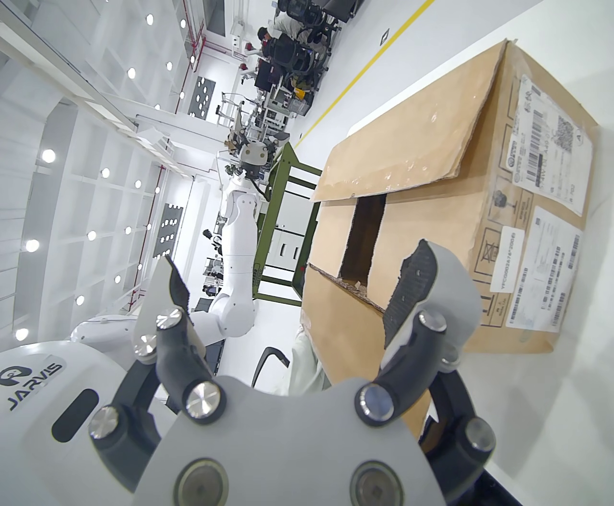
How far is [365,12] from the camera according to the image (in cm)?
268.5

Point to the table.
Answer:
(574, 383)

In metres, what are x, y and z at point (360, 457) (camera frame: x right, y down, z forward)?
(0.014, 0.047, 0.047)

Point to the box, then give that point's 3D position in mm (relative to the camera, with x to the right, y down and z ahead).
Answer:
(432, 158), at (115, -72, 190)

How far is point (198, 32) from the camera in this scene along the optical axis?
566.9 cm

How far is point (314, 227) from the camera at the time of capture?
53.39 inches

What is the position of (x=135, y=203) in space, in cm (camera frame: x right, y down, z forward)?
(-439.4, -106.2, 609.4)

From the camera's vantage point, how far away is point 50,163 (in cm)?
375.0

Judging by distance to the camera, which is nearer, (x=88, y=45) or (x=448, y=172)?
(x=448, y=172)

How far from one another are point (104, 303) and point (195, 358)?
24.845 ft

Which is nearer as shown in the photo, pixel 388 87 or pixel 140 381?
pixel 140 381

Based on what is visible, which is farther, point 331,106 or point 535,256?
point 331,106

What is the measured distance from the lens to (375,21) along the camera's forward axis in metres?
2.34

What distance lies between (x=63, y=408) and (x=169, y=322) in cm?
29.1

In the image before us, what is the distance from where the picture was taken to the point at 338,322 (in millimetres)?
305

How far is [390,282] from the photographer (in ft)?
0.76

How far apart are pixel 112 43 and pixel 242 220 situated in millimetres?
5983

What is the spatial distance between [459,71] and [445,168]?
0.10 metres

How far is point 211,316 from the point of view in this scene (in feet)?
1.88
